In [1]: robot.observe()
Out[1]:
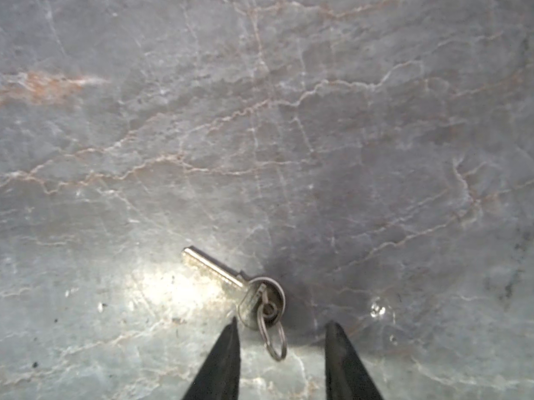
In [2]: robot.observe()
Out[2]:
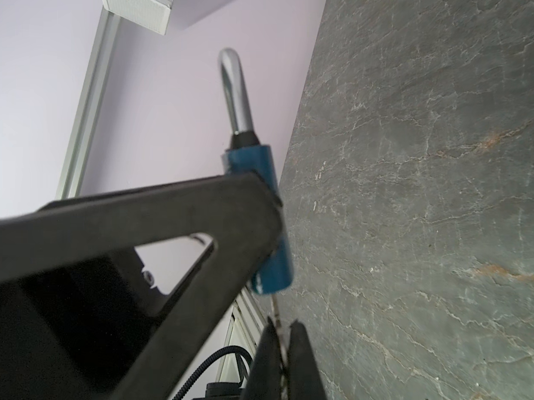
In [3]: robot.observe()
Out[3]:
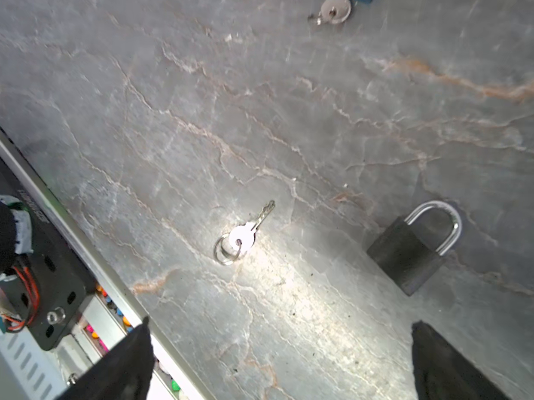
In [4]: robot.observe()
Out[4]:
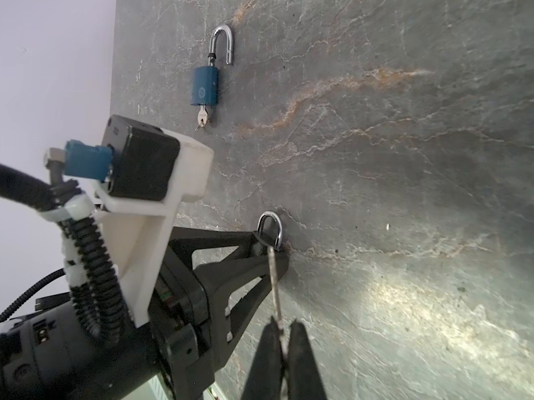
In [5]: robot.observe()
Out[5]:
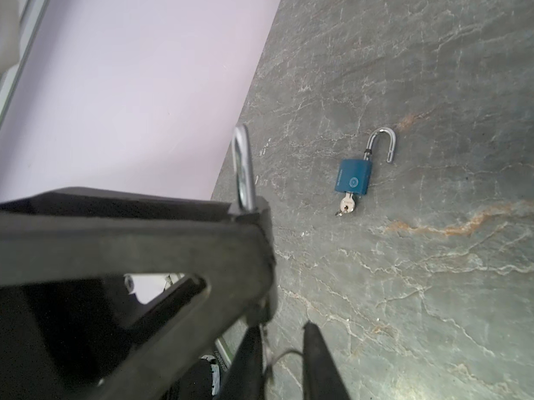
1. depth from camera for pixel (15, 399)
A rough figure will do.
7 centimetres
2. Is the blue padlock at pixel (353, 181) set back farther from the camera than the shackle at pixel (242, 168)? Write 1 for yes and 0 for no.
1
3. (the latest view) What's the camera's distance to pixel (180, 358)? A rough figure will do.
7 centimetres
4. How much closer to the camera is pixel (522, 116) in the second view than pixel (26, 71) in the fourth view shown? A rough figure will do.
31 centimetres
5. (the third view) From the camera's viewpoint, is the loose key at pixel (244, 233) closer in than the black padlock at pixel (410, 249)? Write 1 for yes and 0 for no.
0
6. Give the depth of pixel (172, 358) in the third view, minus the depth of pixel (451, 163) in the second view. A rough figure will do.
-3 centimetres
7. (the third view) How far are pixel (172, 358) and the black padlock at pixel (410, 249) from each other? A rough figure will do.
19 centimetres
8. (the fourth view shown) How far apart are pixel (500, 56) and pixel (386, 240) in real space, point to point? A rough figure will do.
10 centimetres
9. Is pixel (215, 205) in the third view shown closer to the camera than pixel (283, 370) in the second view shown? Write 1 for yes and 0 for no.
0
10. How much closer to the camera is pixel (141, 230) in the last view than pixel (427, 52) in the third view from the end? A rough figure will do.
10 centimetres
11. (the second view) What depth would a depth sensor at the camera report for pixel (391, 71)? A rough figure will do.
36 centimetres
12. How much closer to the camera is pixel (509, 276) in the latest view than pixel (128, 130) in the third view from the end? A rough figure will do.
5 centimetres
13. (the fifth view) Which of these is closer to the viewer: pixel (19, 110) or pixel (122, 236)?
Pixel (122, 236)
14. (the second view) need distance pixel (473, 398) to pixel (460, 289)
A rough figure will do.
7 centimetres
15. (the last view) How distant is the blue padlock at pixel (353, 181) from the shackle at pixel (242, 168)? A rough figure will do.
25 centimetres
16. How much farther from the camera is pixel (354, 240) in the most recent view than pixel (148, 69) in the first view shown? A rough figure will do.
20 centimetres
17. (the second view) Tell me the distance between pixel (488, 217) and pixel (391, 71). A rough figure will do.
22 centimetres
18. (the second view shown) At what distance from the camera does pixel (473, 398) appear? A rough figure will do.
22 centimetres
